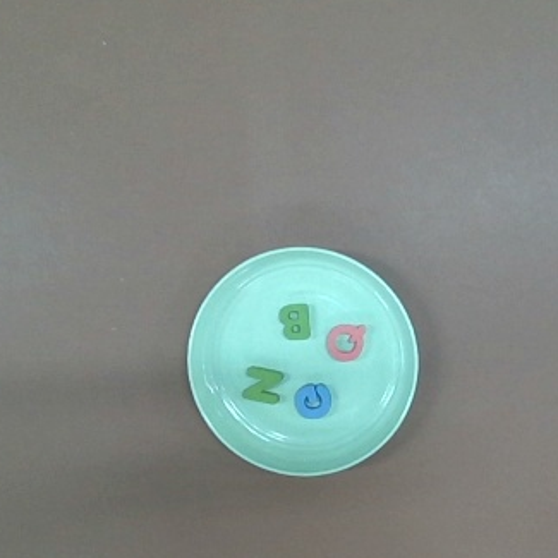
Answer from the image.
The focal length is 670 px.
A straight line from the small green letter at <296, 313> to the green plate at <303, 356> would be 0.038 meters long.
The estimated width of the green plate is 0.197 meters.
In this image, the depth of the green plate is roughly 0.589 meters.
